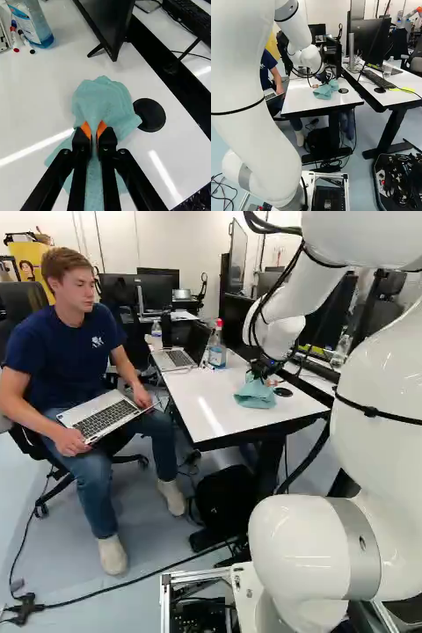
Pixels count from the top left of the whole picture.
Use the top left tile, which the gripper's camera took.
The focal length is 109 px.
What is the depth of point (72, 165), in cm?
12.2
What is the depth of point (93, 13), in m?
0.288
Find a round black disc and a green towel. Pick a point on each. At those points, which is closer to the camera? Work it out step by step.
Round black disc: at (151, 115), depth ≈ 27.9 cm
Green towel: at (100, 101), depth ≈ 17.2 cm
Depths: 17.2 < 27.9
Answer: green towel
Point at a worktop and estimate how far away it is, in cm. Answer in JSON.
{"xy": [10, 124], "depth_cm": 28.3}
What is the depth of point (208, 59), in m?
0.331
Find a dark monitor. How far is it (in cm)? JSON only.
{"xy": [105, 11], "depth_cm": 23.4}
